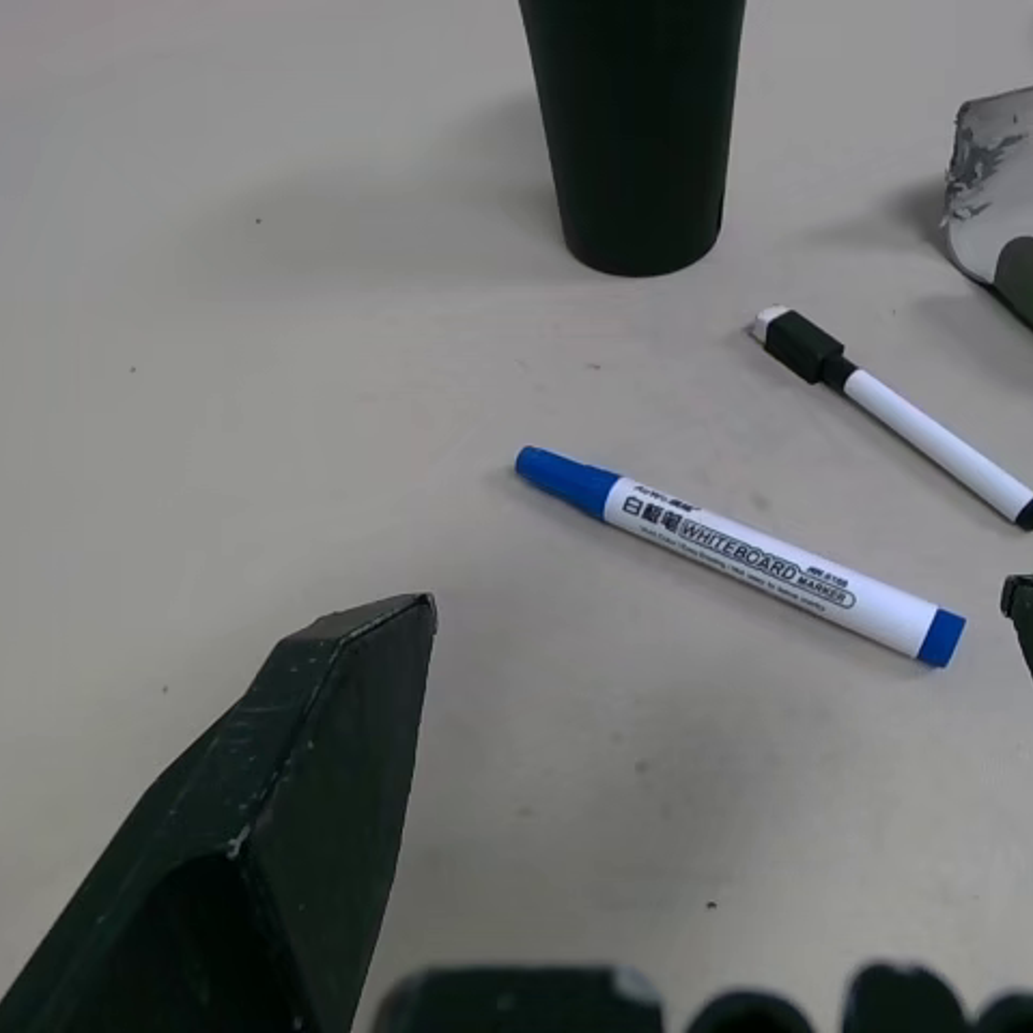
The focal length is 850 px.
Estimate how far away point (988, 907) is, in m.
0.145
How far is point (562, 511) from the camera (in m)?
0.201
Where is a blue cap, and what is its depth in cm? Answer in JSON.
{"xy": [584, 485], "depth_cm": 19.6}
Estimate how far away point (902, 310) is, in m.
0.239
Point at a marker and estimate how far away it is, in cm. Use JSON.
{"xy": [818, 586], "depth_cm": 17.6}
